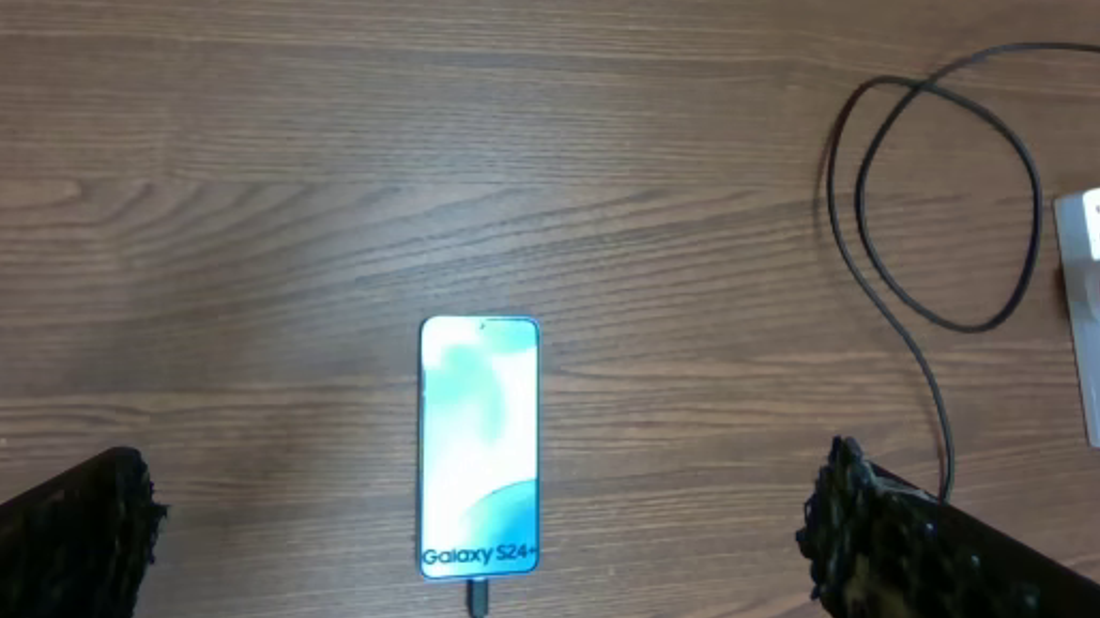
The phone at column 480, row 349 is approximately 74 mm in width.
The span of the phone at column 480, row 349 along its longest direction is 157 mm.
